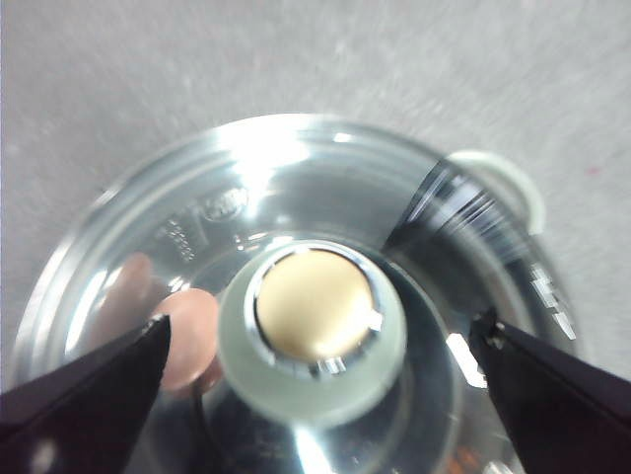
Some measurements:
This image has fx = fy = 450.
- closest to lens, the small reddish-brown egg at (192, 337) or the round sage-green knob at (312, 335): the round sage-green knob
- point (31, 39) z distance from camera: 44 centimeters
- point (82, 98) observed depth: 42 centimeters
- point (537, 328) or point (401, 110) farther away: point (401, 110)
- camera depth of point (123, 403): 10 centimeters
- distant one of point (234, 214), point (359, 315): point (234, 214)
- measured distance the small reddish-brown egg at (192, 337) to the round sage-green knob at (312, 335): 13 centimeters
